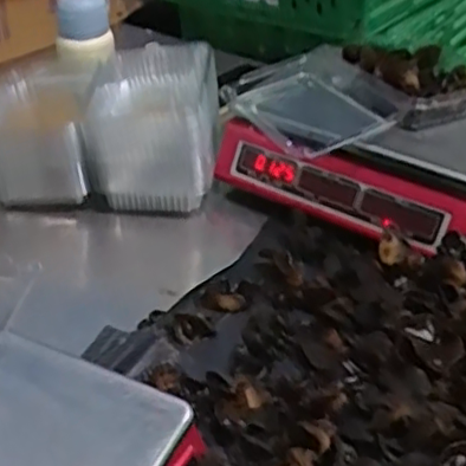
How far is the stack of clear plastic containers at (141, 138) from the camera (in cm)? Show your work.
Edges: (151, 42), (151, 211)
Real size ≈ 20.4 cm
Apparent size = 211 − 42 = 169 px
Focal length ≈ 740 px
Distance = focal length × real size / apparent size = 740 × 20.4 / 169 = 89.3 cm
